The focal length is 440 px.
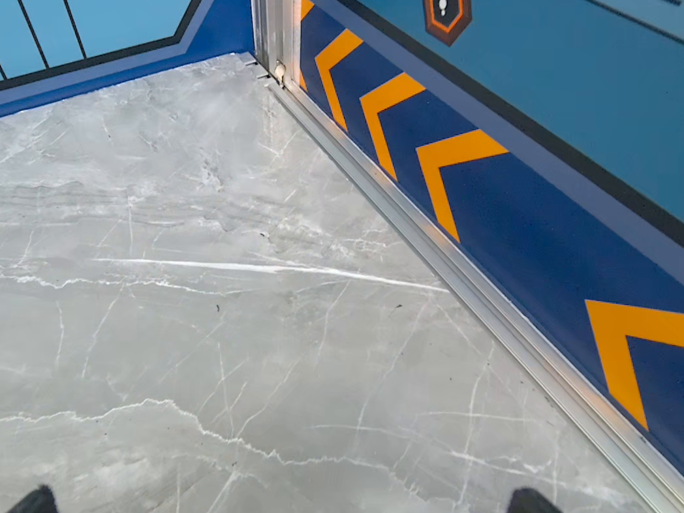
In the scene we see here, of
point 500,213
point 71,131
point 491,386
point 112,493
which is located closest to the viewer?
point 112,493

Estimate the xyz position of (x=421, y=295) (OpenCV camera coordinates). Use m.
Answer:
(0.048, 0.023, 0.284)

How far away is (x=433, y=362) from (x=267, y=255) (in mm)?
122

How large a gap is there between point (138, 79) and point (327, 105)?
194 millimetres

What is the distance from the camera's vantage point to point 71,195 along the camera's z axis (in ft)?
1.017

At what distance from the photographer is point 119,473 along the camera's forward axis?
0.201 metres

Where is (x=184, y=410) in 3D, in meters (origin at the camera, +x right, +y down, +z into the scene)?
(-0.084, 0.077, 0.224)

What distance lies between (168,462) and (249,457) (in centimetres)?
4.0

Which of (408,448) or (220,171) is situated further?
(220,171)

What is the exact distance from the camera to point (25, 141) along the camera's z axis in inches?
13.49

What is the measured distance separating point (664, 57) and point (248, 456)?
259mm

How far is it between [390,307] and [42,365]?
0.673 ft

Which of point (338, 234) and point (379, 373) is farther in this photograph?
point (338, 234)

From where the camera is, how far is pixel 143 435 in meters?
0.213

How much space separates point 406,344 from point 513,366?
0.196ft

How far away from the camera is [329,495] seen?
20.8 centimetres

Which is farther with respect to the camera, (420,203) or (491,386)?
(420,203)

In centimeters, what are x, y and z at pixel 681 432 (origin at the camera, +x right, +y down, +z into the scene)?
(19.0, 9.4, 27.5)

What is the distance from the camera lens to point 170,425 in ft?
0.715

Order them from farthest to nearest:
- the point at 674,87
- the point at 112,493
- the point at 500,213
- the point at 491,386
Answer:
the point at 500,213 > the point at 491,386 > the point at 674,87 > the point at 112,493

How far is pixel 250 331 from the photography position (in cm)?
25.6

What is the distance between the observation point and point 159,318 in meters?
0.255

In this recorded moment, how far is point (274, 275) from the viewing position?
28.3 centimetres
